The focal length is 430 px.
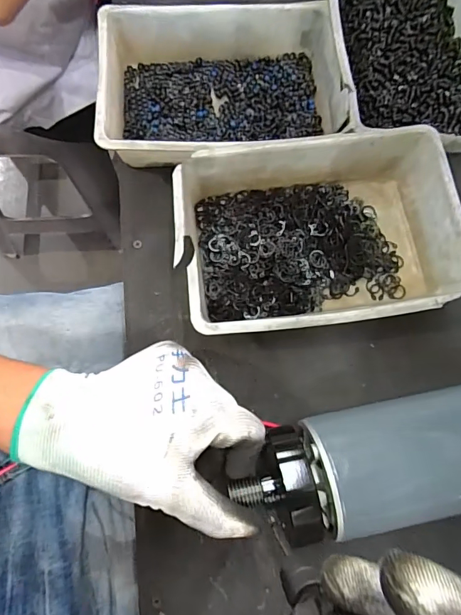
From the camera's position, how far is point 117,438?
0.245 meters

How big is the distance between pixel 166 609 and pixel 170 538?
4.2 cm

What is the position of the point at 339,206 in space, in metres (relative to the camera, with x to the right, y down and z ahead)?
(0.091, -0.086, 0.366)

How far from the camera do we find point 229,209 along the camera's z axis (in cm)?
36.2

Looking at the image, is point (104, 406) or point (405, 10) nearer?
point (104, 406)

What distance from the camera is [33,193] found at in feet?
3.989

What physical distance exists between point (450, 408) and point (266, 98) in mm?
303

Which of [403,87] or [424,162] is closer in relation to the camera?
[424,162]

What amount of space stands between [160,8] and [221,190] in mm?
169

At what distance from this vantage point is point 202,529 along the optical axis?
0.258m

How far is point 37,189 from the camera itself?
3.979ft

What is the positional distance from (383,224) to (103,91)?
0.254 m

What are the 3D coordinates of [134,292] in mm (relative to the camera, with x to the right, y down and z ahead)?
(-77, -12, 341)

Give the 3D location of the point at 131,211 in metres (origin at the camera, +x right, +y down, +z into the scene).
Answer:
(-0.086, -0.083, 0.364)

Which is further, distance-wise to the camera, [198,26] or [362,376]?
[198,26]

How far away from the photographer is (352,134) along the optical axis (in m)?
0.333

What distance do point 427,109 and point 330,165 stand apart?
0.375ft

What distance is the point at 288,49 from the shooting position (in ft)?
1.323

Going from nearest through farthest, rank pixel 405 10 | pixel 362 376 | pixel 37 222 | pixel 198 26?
pixel 362 376, pixel 198 26, pixel 405 10, pixel 37 222

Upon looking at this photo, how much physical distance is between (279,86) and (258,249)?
169 millimetres

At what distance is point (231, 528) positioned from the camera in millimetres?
259

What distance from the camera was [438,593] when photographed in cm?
11.6

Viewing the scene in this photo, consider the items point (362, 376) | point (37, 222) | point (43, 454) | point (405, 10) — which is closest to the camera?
point (43, 454)
